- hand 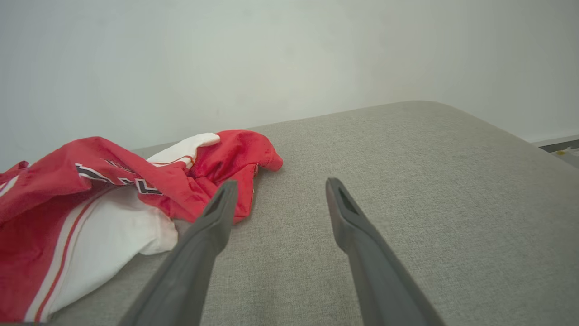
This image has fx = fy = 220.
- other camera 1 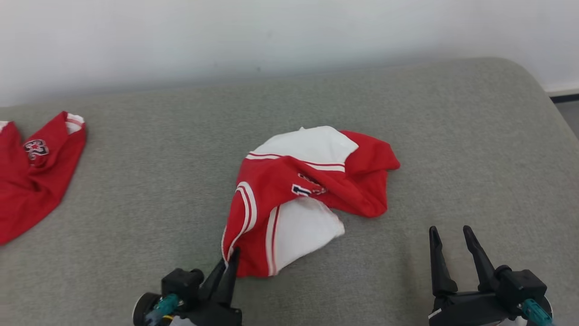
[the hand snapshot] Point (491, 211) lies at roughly 7.6in from the camera.
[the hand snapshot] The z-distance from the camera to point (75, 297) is 6.8in.
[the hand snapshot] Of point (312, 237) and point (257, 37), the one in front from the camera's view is point (312, 237).
